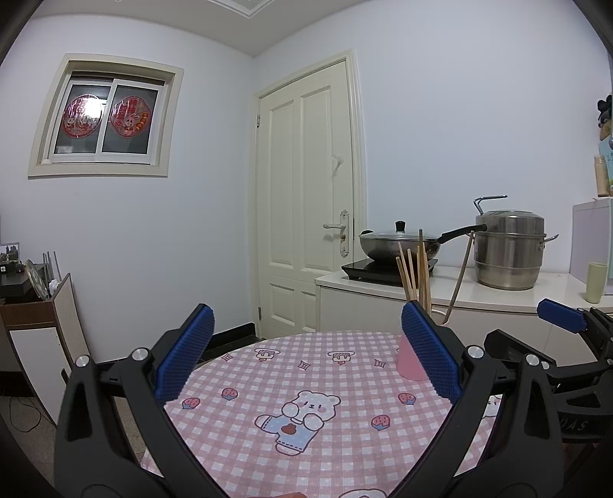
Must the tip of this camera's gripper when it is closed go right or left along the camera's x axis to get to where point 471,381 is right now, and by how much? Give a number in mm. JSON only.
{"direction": "right", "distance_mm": 51}

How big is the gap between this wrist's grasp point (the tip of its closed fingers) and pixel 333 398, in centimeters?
27.1

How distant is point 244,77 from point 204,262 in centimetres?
158.9

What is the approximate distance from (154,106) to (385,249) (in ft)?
5.672

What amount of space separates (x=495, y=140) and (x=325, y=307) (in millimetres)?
1019

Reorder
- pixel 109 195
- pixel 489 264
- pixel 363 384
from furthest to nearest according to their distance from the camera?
pixel 109 195
pixel 489 264
pixel 363 384

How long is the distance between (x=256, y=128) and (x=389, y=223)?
50.68 inches

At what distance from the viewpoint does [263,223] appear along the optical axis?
171.2cm

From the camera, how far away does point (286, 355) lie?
0.431 meters

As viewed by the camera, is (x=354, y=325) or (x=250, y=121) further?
(x=250, y=121)

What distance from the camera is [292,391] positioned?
317mm

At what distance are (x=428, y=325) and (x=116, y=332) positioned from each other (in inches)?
65.91

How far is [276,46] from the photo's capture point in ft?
5.174

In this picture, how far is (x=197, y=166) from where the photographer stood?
4.845 ft

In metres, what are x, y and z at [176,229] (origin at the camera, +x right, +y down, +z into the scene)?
(-0.872, -0.045, 1.388)

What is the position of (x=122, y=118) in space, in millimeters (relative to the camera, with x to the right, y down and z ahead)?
(-1254, -795, 1068)

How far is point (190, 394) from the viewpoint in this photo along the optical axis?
0.901 feet

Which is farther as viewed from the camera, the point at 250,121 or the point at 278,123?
the point at 250,121

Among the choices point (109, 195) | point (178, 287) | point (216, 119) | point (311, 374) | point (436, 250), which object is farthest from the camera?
point (216, 119)

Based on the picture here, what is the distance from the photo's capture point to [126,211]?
44.22 inches

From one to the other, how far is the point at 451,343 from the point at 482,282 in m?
0.746

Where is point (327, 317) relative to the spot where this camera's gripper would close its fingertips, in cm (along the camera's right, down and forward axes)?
(6.5, 24.1, 64.2)

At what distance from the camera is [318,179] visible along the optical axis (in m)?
1.376

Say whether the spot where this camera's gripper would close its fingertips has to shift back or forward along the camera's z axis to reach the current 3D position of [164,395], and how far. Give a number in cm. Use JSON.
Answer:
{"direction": "back", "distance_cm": 7.3}

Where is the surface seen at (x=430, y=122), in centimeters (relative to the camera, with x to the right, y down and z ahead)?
(58.3, -54.9, 93.7)

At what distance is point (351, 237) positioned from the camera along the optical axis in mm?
1253

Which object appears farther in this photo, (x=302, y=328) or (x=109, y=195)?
(x=302, y=328)
